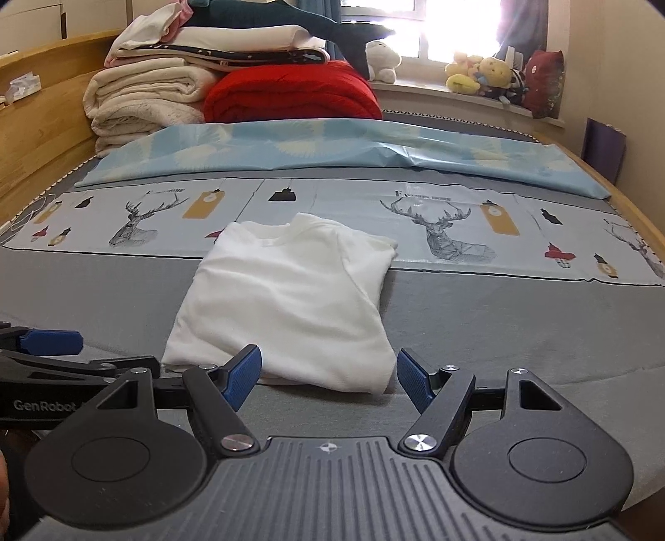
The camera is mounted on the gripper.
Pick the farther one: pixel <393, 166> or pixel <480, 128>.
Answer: pixel <480, 128>
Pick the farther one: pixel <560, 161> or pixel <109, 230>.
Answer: pixel <560, 161>
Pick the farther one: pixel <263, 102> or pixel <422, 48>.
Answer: pixel <422, 48>
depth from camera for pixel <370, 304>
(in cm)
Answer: 31.1
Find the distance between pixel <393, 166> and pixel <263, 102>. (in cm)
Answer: 43.6
